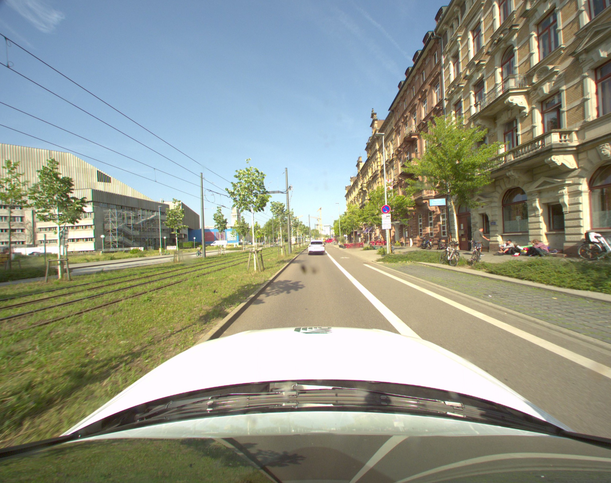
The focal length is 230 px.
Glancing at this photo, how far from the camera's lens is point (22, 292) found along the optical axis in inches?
341

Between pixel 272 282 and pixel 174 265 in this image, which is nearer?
pixel 272 282

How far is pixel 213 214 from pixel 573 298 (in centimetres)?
3204

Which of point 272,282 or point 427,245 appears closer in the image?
point 272,282

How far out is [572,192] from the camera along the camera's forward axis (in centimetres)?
1026

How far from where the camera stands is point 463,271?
913 cm

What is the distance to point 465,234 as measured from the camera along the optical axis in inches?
716

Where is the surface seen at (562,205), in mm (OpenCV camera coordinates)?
(11736, -1607, 10602)

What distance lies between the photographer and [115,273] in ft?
45.9

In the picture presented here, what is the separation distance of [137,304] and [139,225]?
76.1m

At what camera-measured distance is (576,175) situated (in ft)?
33.1

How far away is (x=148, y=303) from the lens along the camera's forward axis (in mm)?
6020

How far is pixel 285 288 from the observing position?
7.28 meters

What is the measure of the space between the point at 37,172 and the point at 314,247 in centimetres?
1863

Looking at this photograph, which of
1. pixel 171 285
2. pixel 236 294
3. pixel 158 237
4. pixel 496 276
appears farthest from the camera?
pixel 158 237

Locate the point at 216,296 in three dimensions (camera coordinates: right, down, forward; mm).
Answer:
(-2572, 1530, 6277)

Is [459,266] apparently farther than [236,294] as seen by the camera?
Yes

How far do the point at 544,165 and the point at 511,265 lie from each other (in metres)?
7.60

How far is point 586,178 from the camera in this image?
9.87 m

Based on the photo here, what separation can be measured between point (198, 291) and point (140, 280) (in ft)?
17.1

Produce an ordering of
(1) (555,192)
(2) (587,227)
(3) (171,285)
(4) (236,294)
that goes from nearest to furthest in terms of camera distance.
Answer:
1. (4) (236,294)
2. (3) (171,285)
3. (2) (587,227)
4. (1) (555,192)

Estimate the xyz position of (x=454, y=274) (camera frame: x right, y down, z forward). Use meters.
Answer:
(5.49, 1.30, 8.68)

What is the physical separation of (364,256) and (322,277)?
11.0m
